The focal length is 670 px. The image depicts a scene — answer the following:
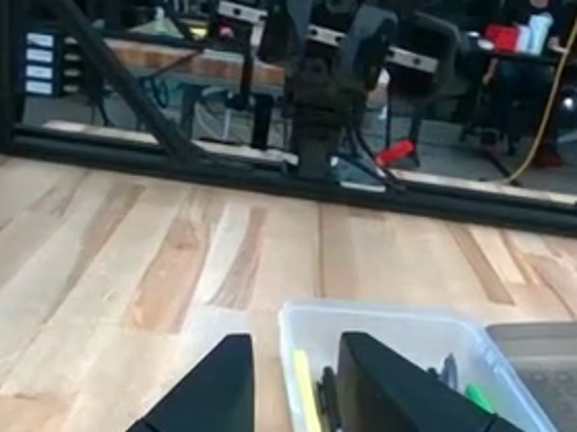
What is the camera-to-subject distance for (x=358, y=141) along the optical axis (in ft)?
2.50

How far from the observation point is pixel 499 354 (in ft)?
1.35

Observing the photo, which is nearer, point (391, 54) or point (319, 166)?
point (391, 54)

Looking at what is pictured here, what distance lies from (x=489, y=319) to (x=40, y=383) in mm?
348

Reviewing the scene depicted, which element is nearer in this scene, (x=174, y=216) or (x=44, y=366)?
(x=44, y=366)

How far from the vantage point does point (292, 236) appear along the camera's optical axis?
645mm

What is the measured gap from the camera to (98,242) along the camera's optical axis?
566mm

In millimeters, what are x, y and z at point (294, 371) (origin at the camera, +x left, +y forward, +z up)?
(-3, 387, -90)

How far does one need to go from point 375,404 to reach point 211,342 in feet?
1.20

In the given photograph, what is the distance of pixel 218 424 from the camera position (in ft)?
0.23

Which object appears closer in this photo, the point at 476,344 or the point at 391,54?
the point at 476,344

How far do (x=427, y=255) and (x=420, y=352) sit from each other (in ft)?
0.71

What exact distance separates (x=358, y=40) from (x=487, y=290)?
245 mm

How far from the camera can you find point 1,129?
0.74 meters

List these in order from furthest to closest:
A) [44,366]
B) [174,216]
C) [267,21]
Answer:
1. [174,216]
2. [267,21]
3. [44,366]

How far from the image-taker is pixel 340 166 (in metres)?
0.79

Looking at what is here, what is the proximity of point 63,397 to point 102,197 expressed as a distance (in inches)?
13.43

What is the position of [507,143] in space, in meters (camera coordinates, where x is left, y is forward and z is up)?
(-1.310, 4.168, 0.429)

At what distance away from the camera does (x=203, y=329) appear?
0.46 m

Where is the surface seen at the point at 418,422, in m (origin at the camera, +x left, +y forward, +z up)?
(-0.014, 0.075, -0.023)

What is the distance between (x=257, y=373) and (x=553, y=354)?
0.674ft

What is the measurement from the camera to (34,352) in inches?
15.54

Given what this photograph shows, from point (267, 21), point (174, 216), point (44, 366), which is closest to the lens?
point (44, 366)
